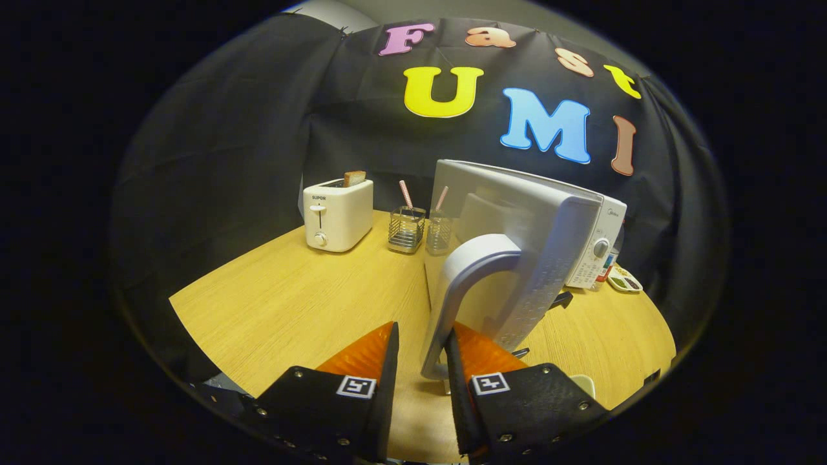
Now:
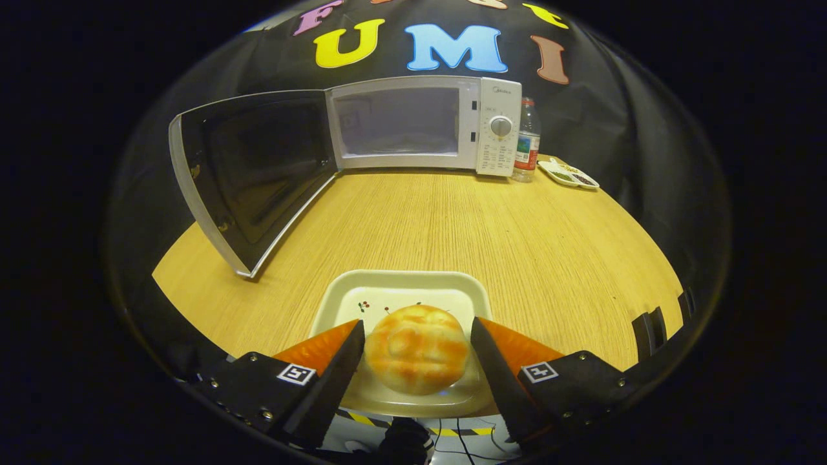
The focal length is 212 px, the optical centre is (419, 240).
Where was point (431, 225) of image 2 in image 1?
[548, 345]
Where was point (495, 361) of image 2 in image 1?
on the gripper
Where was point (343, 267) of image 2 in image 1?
hidden
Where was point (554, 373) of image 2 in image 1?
on the gripper
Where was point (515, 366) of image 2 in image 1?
on the gripper
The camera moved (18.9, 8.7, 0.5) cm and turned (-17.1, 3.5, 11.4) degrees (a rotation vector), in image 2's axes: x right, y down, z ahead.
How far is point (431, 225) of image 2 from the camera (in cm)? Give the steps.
Match in image 1: (548, 345)
Lens distortion: too large to triangulate
Depth by eye ≈ 28.4 cm
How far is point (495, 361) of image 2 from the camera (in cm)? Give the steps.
Match in image 1: it moves with the camera, so can't triangulate
Depth by eye ≈ 8.8 cm
